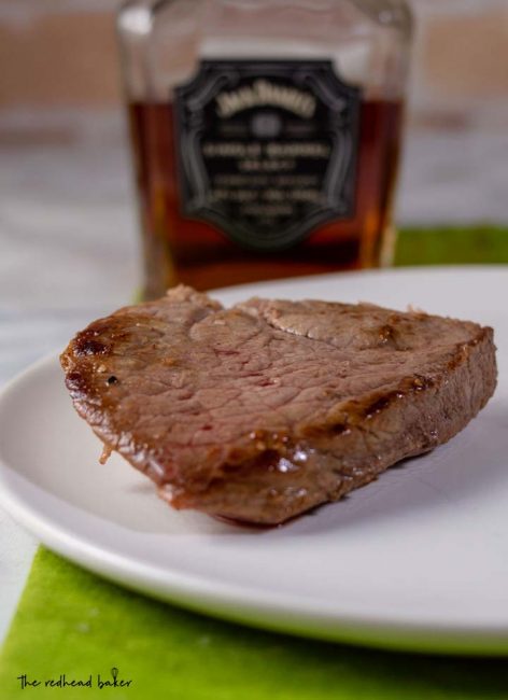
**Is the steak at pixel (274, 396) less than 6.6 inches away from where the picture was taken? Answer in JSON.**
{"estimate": false}

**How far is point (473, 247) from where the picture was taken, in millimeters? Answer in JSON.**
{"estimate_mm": 646}

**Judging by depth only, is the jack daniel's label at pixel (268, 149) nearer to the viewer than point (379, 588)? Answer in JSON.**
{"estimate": false}

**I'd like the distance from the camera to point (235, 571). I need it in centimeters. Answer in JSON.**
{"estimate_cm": 38.6}

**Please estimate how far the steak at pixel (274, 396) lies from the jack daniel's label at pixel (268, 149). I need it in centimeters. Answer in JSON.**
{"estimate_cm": 19.6}

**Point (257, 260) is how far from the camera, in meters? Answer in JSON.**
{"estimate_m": 0.603}

